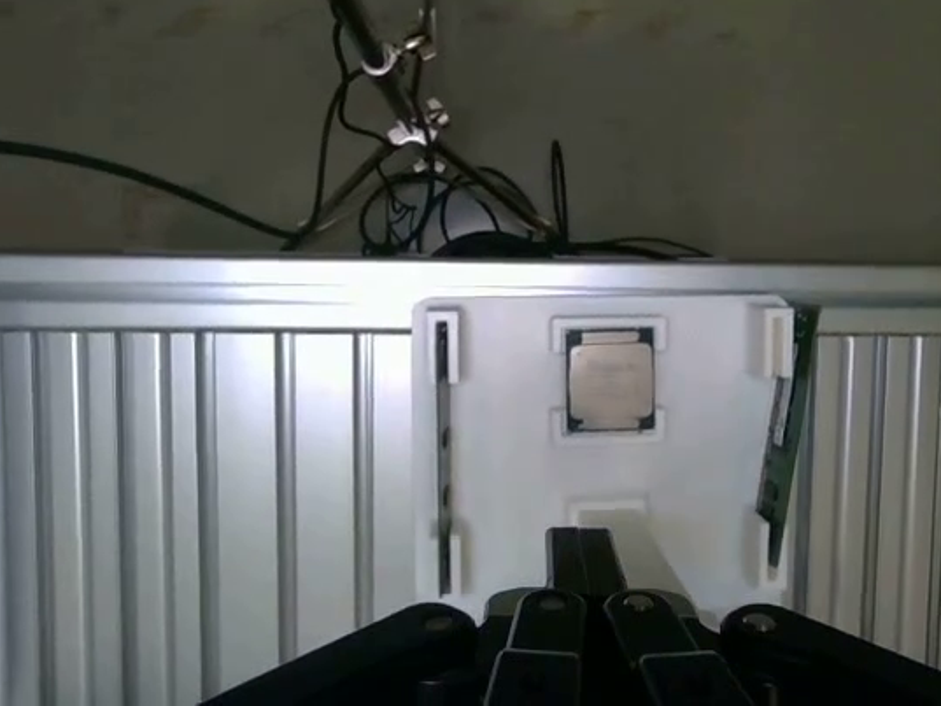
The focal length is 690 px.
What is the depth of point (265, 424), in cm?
35.4
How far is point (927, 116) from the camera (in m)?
1.286
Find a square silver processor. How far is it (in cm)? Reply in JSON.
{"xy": [610, 363], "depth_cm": 34.5}
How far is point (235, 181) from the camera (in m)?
1.175
